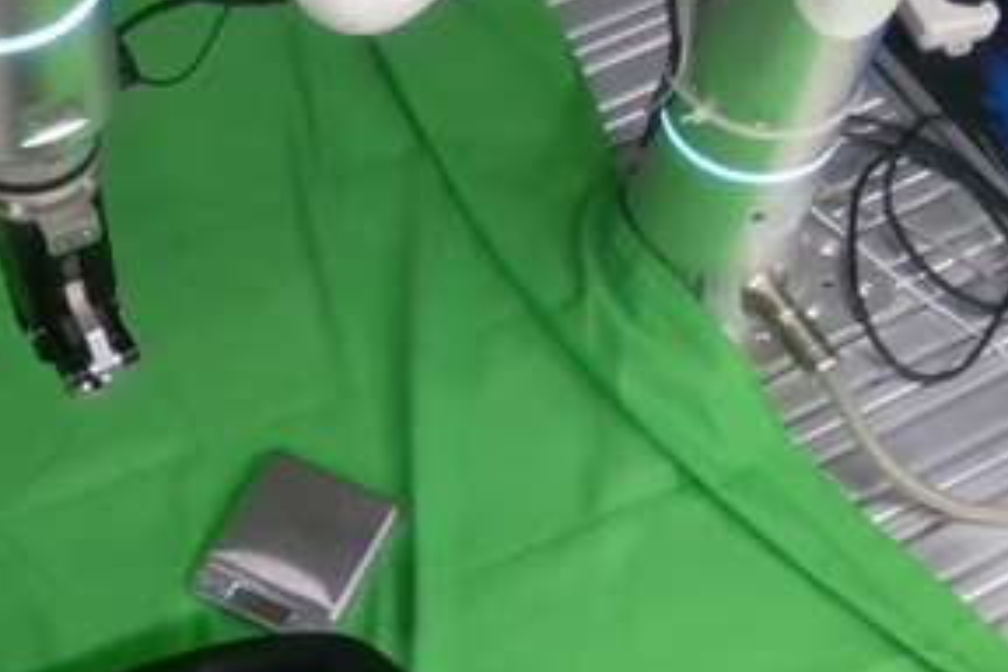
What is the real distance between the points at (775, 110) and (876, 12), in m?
0.084
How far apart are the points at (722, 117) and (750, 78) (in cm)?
3.9
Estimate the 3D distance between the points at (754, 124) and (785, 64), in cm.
5.3
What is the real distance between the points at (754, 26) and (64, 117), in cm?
46.6
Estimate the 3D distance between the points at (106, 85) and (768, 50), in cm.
44.9
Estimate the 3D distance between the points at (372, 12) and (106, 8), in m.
0.141
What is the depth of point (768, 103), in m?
1.014
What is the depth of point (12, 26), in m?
0.669
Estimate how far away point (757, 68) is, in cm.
99.5
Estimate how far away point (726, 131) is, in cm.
104.6
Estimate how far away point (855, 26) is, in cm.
96.3
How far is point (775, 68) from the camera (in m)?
0.990
